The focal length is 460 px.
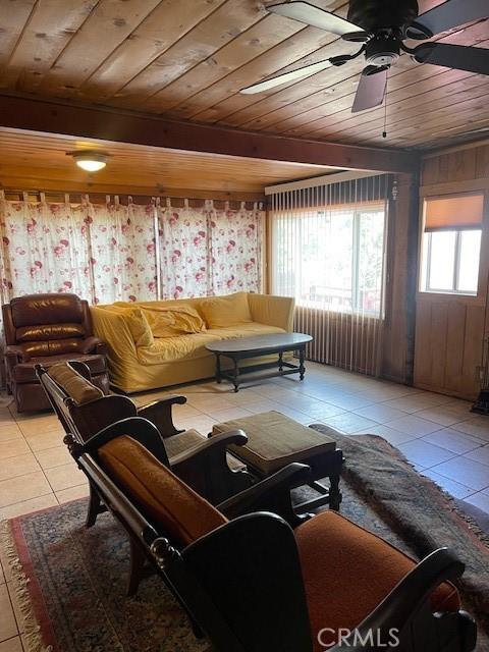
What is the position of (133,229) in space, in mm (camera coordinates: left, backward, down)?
(1354, -5660, -1179)

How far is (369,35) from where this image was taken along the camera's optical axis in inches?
63.6

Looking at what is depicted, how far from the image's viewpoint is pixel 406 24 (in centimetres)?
160

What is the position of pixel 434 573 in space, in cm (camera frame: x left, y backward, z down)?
(-47, -115, 61)

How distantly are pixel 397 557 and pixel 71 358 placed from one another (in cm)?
368

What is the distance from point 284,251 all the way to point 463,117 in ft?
10.6

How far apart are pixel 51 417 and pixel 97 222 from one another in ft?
7.84

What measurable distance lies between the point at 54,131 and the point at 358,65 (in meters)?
1.69

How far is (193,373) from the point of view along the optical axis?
511 centimetres

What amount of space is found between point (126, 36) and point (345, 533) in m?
2.14

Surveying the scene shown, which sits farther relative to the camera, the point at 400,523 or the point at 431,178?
the point at 431,178

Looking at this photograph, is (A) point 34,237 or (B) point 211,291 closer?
(A) point 34,237

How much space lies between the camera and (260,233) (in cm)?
667

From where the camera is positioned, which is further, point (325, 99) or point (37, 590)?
point (325, 99)

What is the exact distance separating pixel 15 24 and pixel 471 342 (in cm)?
410

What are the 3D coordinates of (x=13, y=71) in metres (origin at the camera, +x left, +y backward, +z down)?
(1.12, -2.24, -1.23)

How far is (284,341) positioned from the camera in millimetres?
5102

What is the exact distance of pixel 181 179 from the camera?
5.72 meters

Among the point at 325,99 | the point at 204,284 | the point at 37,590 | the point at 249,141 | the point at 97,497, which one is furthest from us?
the point at 204,284

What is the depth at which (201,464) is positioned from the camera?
6.74 ft

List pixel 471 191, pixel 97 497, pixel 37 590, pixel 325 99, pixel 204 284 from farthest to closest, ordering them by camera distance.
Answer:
pixel 204 284
pixel 471 191
pixel 325 99
pixel 97 497
pixel 37 590

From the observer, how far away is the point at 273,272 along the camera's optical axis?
669 centimetres

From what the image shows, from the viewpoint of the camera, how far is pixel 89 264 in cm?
539
